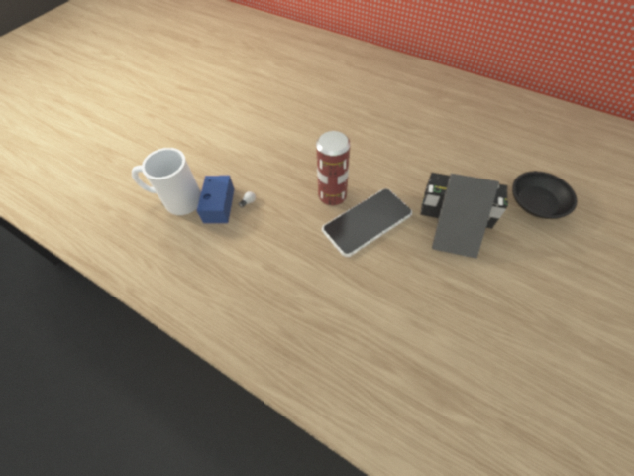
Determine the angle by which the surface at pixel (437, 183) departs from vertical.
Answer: roughly 90 deg
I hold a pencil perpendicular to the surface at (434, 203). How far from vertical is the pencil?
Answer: roughly 90 deg
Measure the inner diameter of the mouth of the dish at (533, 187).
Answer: roughly 10cm
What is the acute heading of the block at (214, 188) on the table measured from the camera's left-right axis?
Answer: roughly 89 deg
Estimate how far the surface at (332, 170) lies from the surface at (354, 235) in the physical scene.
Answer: roughly 12cm
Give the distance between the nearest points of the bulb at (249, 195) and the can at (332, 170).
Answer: roughly 12cm
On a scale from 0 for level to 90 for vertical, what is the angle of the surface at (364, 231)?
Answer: roughly 0 deg
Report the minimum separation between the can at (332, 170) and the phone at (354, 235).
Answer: roughly 2cm
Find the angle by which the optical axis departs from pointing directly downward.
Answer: roughly 32 deg
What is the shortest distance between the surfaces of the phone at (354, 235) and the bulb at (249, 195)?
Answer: roughly 14cm
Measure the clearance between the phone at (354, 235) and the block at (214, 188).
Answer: roughly 17cm
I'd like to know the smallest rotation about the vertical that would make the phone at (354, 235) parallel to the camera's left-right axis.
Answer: roughly 35 deg
